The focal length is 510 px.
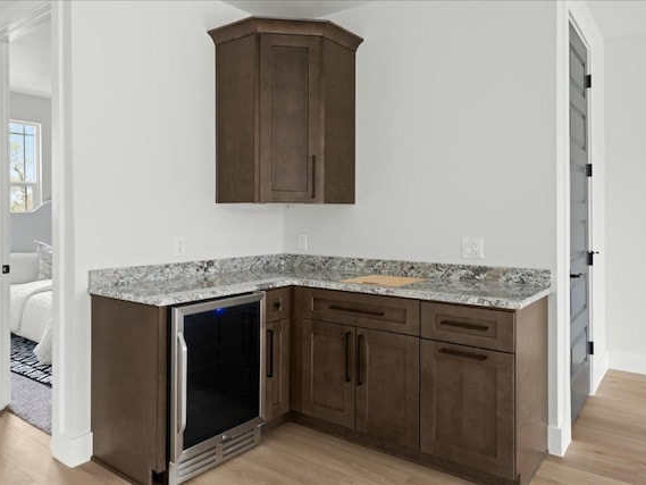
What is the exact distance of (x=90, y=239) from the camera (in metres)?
2.59

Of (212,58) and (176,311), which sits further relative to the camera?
(212,58)

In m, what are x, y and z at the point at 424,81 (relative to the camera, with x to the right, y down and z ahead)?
(0.61, -0.98, 3.10)

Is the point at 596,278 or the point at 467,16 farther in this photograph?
the point at 596,278

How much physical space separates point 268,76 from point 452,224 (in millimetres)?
1400

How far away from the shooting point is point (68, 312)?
258 cm

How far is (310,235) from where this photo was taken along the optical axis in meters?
3.66

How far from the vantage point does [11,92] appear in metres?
6.02

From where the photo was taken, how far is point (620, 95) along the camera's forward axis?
3.96 metres

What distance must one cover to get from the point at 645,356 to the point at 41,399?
444cm

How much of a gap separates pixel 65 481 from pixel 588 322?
3368mm

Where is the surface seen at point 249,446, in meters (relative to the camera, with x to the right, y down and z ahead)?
(-0.40, 1.10, 2.73)

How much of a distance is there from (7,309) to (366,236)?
2.34m

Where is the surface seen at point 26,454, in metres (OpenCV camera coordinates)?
(-1.55, 1.11, 2.65)

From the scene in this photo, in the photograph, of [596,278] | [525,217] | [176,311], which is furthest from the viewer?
[596,278]

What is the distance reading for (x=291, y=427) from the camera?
9.87ft

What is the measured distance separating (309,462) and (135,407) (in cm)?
91

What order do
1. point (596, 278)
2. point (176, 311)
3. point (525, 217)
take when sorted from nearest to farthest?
point (176, 311), point (525, 217), point (596, 278)

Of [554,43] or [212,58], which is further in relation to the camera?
[212,58]

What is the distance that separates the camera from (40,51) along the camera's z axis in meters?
4.55

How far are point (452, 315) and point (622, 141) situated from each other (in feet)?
8.50

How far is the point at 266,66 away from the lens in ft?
9.90

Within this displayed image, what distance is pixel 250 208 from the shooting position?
3552 mm
